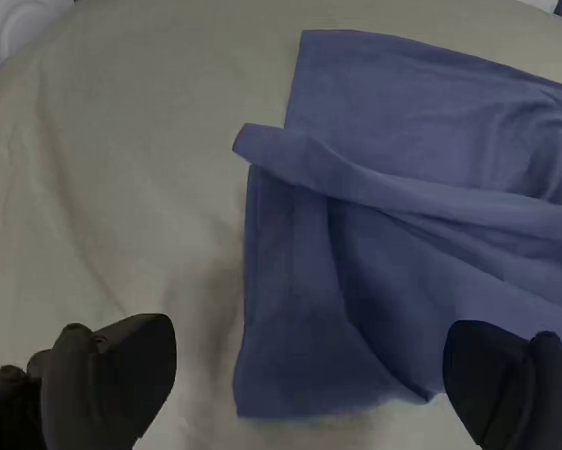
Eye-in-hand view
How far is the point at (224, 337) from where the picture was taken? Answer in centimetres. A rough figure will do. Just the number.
14

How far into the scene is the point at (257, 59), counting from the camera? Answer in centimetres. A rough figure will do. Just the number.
24

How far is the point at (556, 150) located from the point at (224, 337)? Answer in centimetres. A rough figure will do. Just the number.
29

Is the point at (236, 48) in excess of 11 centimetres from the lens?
yes

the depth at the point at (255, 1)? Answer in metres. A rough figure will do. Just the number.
0.33

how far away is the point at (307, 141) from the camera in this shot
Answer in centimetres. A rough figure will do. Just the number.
17

